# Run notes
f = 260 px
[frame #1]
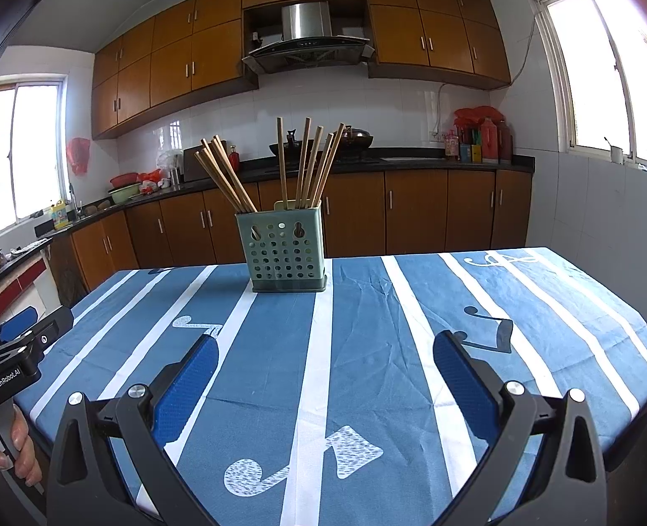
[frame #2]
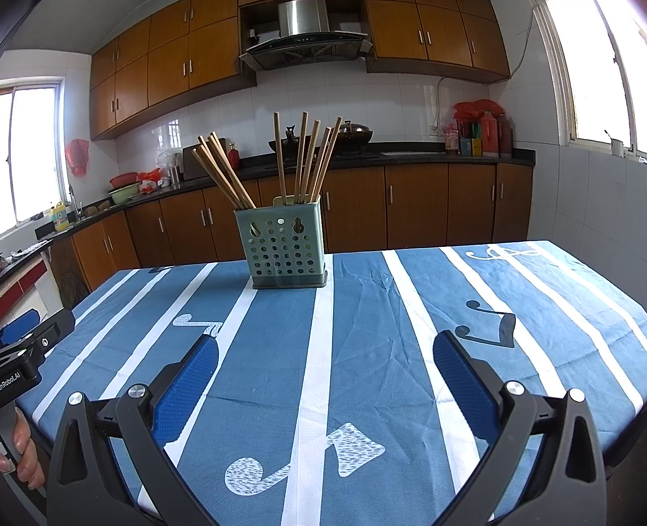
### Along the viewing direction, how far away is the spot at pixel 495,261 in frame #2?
Approximately 17.6 inches.

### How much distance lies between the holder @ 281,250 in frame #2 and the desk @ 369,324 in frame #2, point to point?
7.0 inches

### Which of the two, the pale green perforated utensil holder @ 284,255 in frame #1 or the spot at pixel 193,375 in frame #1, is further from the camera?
That's the pale green perforated utensil holder @ 284,255 in frame #1.

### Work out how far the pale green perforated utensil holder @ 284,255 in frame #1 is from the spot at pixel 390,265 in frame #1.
roughly 8.5 inches

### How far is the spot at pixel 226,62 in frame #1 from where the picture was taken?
51.0 inches, roughly.

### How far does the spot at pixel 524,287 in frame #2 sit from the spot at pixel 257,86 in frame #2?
Close to 85.0 inches.

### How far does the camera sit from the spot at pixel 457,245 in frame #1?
Approximately 62.5 inches.

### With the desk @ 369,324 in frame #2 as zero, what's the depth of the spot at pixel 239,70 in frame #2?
That's about 39.7 inches.

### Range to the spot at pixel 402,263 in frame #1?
I'd estimate 19.9 inches.

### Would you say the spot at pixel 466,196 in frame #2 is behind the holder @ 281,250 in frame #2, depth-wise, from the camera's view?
Yes.

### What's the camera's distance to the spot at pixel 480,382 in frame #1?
2.7 inches from the camera.

